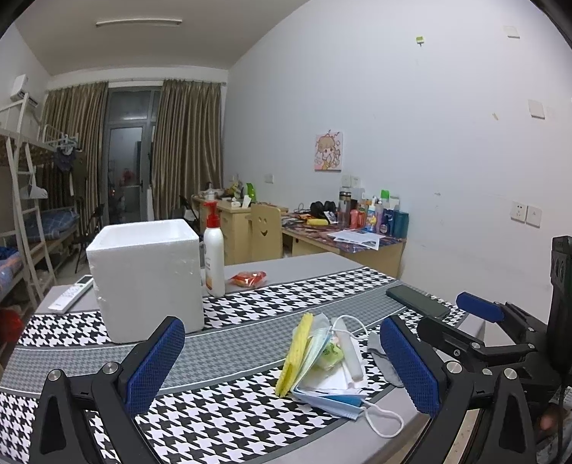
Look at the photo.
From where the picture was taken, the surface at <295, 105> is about 2.0 m away.
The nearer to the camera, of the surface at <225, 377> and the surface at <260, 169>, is the surface at <225, 377>.
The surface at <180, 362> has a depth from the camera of 0.3 m.
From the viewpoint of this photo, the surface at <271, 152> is 2.5 m away.
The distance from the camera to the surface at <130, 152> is 3.1 m.
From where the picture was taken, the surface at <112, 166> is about 3.0 m away.
